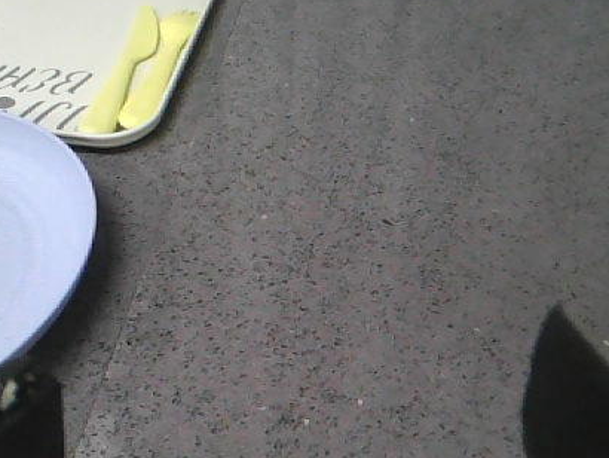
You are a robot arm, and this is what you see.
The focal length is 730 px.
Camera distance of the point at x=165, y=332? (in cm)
34.5

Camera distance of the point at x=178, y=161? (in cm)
43.7

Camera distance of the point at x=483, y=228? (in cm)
40.5

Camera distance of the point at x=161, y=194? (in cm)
41.6

